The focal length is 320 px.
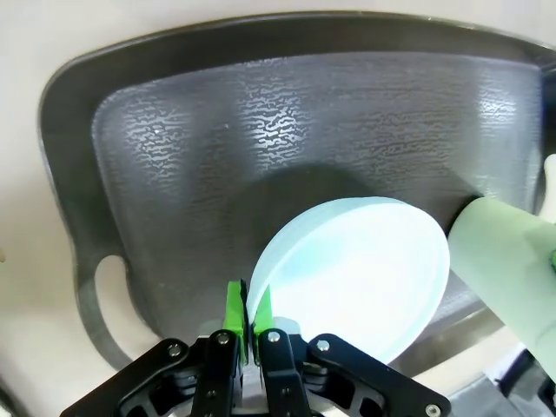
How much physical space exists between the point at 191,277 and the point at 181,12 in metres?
0.15

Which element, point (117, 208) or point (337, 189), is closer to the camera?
point (117, 208)

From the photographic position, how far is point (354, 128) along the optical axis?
0.561ft

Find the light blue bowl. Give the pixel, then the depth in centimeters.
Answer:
[356, 277], 17.5 centimeters

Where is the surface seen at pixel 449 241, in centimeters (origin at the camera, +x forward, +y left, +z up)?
(21.8, -13.8, -2.0)

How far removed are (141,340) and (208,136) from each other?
148mm

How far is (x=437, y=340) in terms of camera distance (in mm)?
267

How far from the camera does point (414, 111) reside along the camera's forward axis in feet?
0.57

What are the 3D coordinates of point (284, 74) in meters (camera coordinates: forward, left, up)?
(0.152, -0.007, 0.073)

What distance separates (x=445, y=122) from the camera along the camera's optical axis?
183mm

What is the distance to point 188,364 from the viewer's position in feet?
0.31

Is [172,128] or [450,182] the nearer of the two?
[172,128]

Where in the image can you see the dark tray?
(173, 156)

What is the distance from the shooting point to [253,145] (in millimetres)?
163

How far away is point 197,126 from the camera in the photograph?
0.504 feet

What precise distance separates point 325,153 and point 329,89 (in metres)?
0.04

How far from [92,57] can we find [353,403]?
0.17 m

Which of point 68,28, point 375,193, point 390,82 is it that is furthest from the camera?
point 375,193

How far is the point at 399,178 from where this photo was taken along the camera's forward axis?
190 mm
